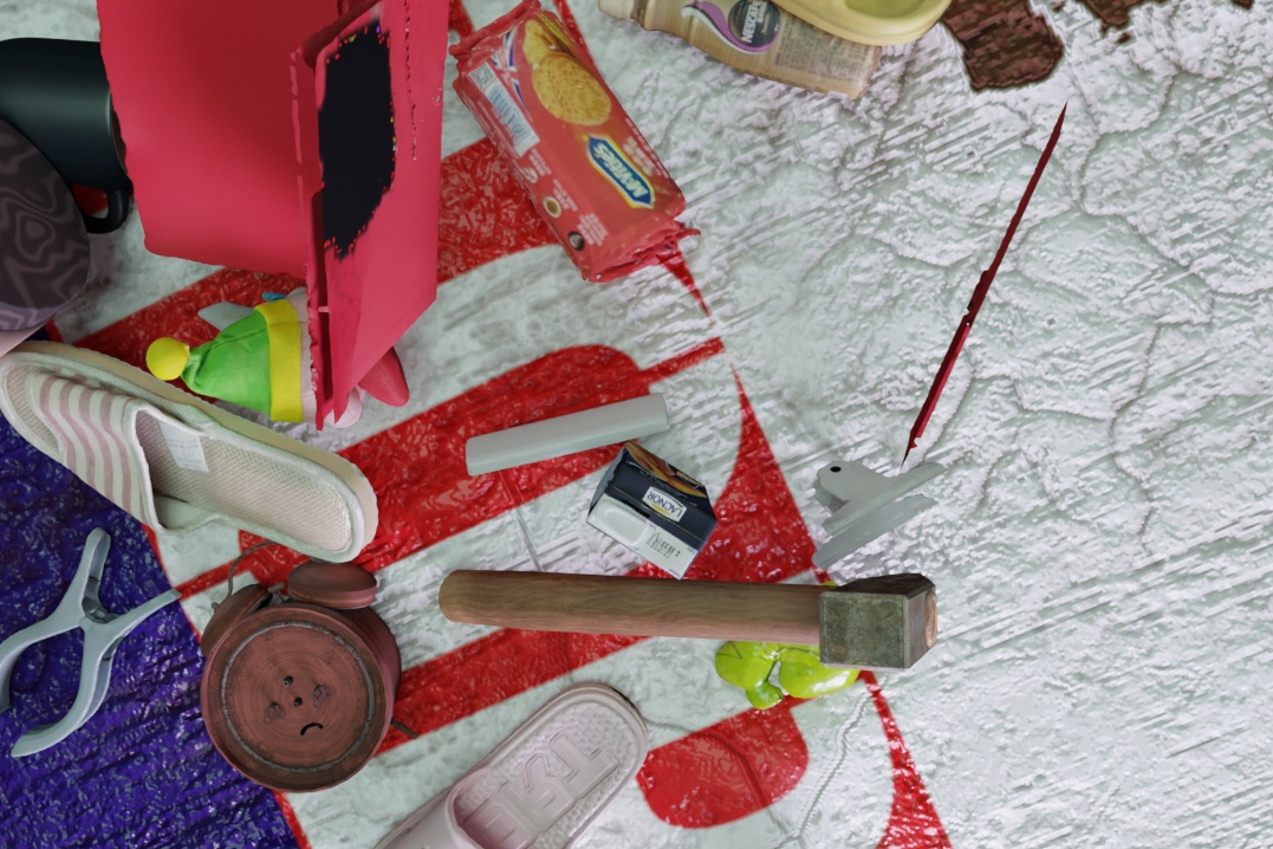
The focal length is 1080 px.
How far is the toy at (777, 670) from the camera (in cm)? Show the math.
Opposite edges: (714, 667), (858, 677)
Actual size across the view ≈ 9.1 cm
Size in pixels = √((858 − 714)² + (677 − 667)²) = 144 px
Depth = focal length × actual size / size in pixels = 1080 × 9.1 / 144 = 68.2 cm
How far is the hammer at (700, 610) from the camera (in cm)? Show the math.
Opposite edges: (449, 619), (936, 622)
Actual size across the view ≈ 28.6 cm
Size in pixels = √((936 − 449)² + (622 − 619)²) = 487 px
Depth = focal length × actual size / size in pixels = 1080 × 28.6 / 487 = 63.4 cm
